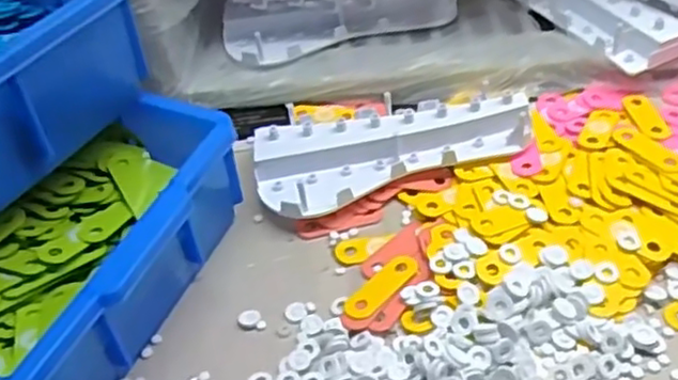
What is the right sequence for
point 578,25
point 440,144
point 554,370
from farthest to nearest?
point 578,25
point 440,144
point 554,370

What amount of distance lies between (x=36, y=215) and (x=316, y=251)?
8.02 inches

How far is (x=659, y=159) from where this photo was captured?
572mm

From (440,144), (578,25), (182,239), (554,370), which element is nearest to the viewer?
(554,370)

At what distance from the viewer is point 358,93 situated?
66.0cm

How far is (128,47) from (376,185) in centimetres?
21.1

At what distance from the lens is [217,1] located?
0.70 meters

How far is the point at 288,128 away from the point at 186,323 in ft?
0.59

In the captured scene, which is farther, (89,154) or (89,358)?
(89,154)

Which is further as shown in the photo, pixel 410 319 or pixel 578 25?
pixel 578 25

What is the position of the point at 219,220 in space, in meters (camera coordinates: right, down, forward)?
(-0.091, 0.023, 0.553)

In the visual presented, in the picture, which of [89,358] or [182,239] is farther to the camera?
[182,239]

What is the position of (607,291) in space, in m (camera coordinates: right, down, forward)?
(0.181, 0.069, 0.484)

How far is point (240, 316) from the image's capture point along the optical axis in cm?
50.7

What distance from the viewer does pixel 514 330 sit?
465mm

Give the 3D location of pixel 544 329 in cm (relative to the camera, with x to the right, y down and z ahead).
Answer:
(13.3, 9.0, 46.5)

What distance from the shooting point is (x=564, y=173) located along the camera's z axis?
57.2cm

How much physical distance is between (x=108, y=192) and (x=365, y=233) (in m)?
0.20

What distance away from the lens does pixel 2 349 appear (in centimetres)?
45.6

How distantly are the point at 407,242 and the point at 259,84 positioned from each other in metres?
0.23

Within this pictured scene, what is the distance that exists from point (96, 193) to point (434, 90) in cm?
30.9

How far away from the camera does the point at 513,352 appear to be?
17.98 inches

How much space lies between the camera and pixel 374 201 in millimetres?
575
